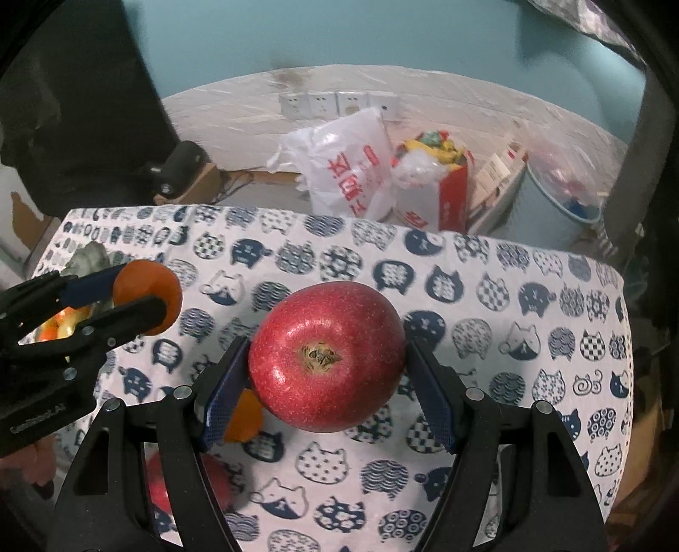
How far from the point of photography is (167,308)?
129mm

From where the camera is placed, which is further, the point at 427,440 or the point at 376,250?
the point at 376,250

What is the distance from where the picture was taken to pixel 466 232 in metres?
0.648

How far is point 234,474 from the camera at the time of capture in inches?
6.61

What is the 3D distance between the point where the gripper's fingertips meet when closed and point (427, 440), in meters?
0.134

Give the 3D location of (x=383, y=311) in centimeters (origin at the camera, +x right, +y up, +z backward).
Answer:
(2.1, -1.4, -10.0)

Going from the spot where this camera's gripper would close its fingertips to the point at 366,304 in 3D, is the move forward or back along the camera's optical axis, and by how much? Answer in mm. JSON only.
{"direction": "back", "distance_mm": 31}

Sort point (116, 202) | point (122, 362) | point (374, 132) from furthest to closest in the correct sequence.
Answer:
point (116, 202)
point (374, 132)
point (122, 362)

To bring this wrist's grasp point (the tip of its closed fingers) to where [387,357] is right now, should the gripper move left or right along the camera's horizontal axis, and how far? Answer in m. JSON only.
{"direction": "right", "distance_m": 0.021}

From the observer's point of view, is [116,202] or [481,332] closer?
[481,332]

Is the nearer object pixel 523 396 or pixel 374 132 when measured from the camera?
pixel 523 396

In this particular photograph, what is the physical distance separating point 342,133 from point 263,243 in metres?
0.453

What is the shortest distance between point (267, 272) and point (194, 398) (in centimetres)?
19.5

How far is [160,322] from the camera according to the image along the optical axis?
4.75 inches

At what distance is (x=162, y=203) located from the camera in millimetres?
816

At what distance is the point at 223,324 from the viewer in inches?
9.42

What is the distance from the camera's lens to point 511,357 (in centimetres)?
19.0

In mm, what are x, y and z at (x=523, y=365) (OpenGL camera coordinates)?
(181, -84, -184)

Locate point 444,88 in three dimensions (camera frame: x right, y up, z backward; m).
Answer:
(0.283, 0.455, -0.475)

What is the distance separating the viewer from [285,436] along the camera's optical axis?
0.188m

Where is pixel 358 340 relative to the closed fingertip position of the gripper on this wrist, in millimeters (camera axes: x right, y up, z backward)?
(10, 13, 39)

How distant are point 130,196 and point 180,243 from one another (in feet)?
2.375

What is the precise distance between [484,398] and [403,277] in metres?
0.174

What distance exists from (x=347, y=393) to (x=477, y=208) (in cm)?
67.6

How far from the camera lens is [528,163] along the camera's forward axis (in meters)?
0.433

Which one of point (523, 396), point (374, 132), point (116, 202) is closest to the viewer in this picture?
point (523, 396)

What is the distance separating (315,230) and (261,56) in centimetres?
63.2
